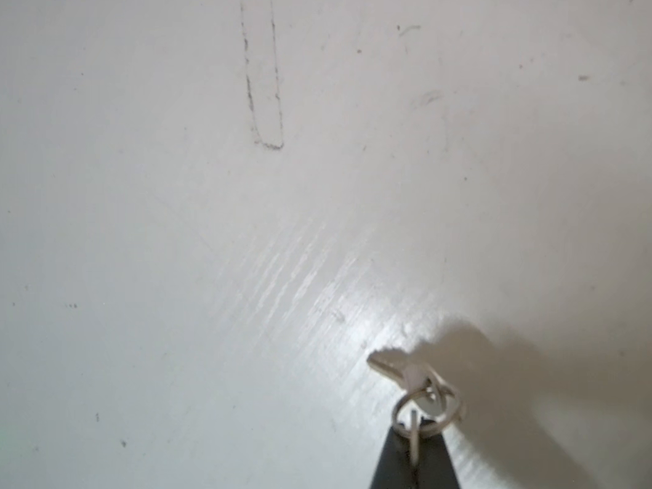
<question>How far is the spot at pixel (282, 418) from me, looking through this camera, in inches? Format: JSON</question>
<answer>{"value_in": 5.5}</answer>
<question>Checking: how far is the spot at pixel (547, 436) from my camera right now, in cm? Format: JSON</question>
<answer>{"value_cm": 9.7}</answer>
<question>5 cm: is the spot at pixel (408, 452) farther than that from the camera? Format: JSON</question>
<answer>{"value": true}</answer>
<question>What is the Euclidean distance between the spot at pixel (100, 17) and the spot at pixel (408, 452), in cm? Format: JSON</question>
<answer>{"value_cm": 18.0}</answer>
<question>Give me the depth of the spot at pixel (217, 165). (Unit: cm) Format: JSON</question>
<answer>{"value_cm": 14.6}</answer>
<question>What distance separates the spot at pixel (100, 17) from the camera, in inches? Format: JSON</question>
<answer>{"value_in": 6.8}</answer>
